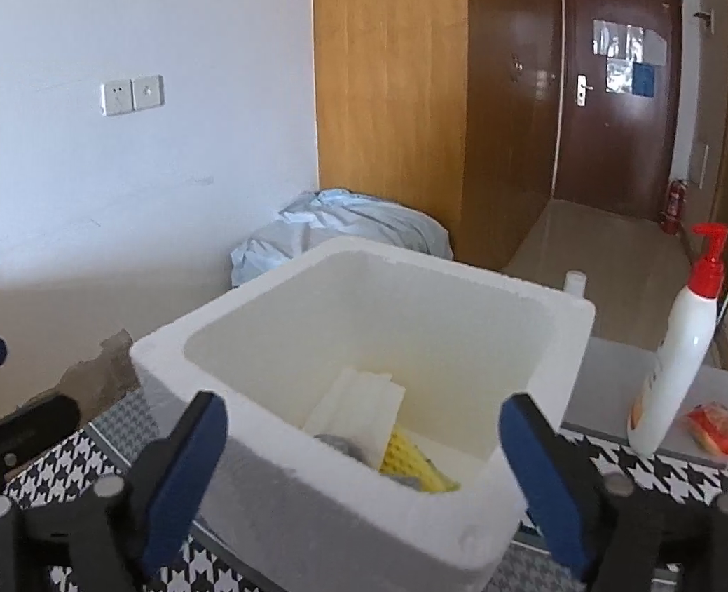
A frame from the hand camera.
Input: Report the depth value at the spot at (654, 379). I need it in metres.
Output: 0.286
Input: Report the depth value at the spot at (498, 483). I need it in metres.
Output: 0.122
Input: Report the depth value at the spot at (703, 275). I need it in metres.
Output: 0.244
